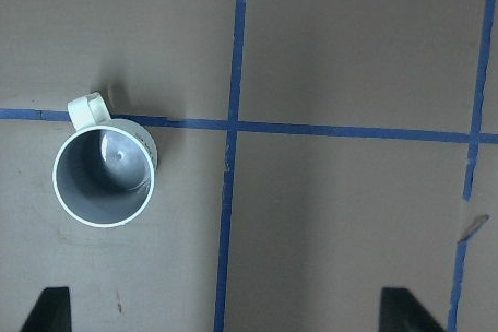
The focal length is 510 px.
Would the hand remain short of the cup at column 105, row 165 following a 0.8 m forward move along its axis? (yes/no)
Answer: no
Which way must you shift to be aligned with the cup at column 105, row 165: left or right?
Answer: left
